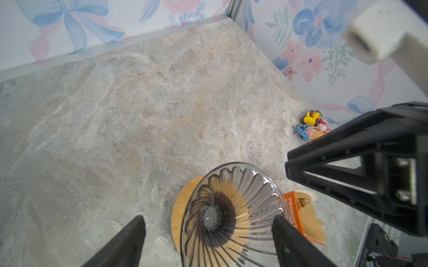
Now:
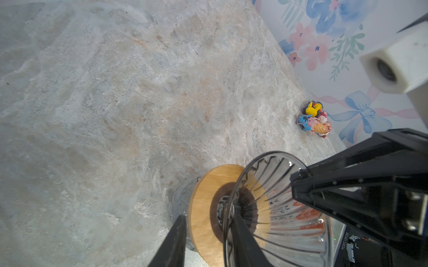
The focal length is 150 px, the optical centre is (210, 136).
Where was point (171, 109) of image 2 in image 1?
[169, 130]
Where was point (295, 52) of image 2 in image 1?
[290, 67]
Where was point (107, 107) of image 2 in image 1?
[116, 133]
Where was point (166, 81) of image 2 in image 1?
[164, 107]
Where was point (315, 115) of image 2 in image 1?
[314, 124]
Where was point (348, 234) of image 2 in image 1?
[368, 250]
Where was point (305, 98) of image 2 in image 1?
[304, 108]
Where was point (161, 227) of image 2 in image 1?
[158, 235]
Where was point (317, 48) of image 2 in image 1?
[310, 60]
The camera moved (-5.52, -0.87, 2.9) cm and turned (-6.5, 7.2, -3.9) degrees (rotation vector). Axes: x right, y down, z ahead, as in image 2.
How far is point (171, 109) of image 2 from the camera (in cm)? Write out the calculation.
In image 1: (169, 130)
Lens distortion: small
Corrected for the turn = (169, 130) rotated by (6.5, -7.2, 3.9) degrees = (148, 109)
Disparity in x = 148 - 171 = -23 px
Pixels from centre = 148 - 210 = -62 px
Depth = (focal length * move right - pixels from centre * move ahead) / disparity = (150 * (-5.52) - (-62) * 2.9) / (-23) = (-828 - (-179.8)) / (-23) = -648.2 / (-23) = 28.2 cm
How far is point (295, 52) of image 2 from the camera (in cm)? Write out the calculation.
In image 1: (290, 67)
Lens distortion: small, but non-square pixels can throw off triangulation
Estimated depth ~ 52.3 cm
